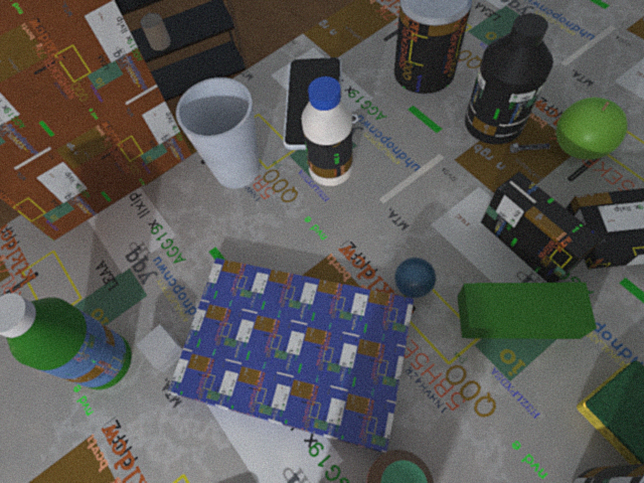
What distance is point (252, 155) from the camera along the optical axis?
20.87 inches

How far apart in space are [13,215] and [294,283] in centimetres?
141.8

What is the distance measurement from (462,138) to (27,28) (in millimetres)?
445

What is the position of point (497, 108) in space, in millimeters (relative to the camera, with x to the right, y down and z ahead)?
(181, -138, 522)

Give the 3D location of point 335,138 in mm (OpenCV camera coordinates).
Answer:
(13, -102, 487)

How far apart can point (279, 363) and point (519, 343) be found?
22.6 centimetres

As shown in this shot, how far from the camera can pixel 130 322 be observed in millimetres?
504

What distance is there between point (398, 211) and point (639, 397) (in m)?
0.268

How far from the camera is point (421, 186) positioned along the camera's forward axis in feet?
1.817

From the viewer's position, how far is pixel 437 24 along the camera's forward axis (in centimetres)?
51.4

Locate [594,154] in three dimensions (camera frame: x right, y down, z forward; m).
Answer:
(0.279, -0.090, 0.524)

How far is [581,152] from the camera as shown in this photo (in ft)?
1.729

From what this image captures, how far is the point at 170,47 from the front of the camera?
5.065 feet

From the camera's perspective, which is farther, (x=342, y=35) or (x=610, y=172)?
(x=342, y=35)

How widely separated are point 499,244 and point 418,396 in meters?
0.180

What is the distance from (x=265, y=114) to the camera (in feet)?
2.017

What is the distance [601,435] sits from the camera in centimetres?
43.4

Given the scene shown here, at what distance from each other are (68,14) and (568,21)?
1.926 feet

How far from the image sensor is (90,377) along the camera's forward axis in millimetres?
435
